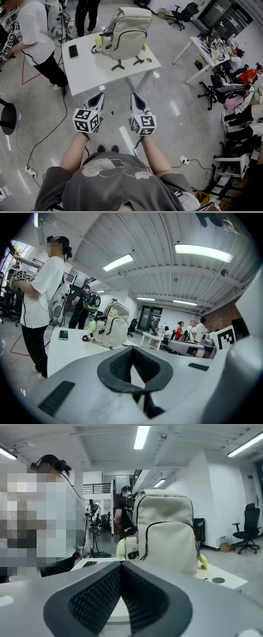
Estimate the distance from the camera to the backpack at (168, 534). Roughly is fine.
2 ft

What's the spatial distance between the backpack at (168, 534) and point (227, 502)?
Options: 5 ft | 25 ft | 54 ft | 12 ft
12 ft

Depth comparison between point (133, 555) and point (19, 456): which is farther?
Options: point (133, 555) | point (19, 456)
point (19, 456)

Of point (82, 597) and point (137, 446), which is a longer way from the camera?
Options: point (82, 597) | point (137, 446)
point (137, 446)

